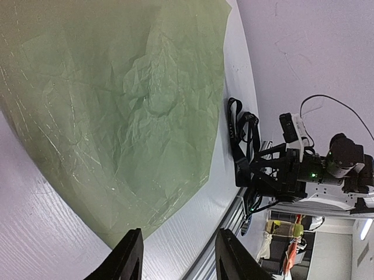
[request] What's the offset between my fingertips and the paper near (116, 99), per axis of my own frame? I need it in cm. A rough figure will do. Reply in plain English.
[reply] In the tool frame, the paper near (116, 99) is offset from the fingertips by 5 centimeters to the left, 5 centimeters up and 7 centimeters forward.
